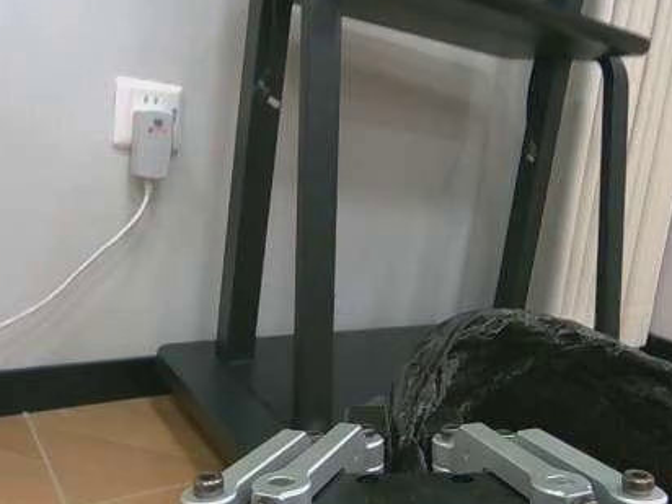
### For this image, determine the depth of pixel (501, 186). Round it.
122 cm

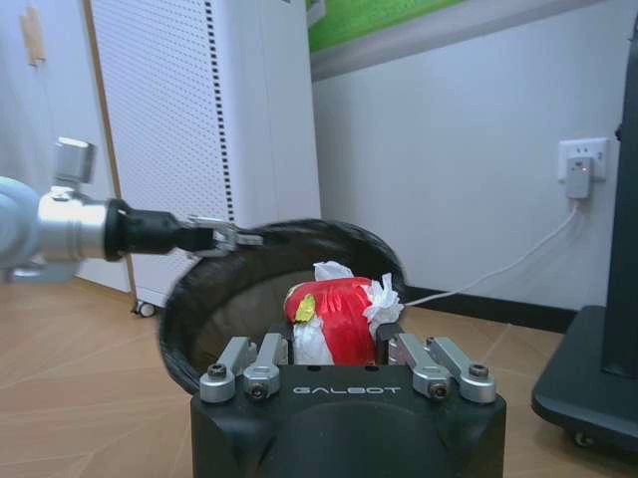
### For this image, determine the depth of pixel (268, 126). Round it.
85 cm

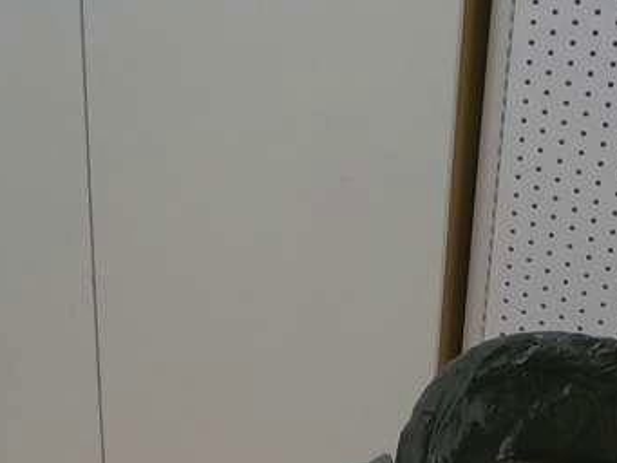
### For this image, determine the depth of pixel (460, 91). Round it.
61 cm

